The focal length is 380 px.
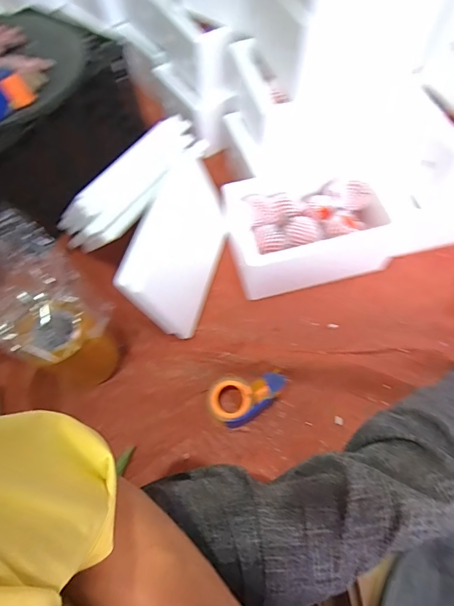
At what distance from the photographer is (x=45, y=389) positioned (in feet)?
2.545

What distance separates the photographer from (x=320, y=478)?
16.26 inches

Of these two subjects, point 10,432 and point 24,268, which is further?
point 24,268

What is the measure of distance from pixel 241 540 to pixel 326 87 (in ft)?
2.592

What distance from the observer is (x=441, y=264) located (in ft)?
3.011

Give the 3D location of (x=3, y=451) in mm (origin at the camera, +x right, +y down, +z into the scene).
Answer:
(-142, 94, 241)

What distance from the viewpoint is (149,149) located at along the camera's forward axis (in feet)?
2.845

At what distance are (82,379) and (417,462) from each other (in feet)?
2.183

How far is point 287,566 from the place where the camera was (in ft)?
1.133

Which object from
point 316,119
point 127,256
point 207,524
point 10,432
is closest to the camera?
point 10,432

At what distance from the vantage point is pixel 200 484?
43.6 cm

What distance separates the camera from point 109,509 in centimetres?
27.5

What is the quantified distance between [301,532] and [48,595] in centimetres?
24.7

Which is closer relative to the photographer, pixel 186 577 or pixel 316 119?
pixel 186 577

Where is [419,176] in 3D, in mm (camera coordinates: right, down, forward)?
(388, -255, 764)

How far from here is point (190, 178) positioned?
84.5 centimetres

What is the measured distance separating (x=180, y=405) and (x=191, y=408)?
2.4 cm

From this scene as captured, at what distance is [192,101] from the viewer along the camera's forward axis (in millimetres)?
1012

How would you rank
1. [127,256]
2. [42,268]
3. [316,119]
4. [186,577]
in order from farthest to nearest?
[316,119], [127,256], [42,268], [186,577]

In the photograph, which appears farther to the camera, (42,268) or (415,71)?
(415,71)

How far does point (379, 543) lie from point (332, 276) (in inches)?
23.27

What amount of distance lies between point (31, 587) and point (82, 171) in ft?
3.048

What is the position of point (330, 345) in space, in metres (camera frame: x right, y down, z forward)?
(0.229, 0.094, 0.835)
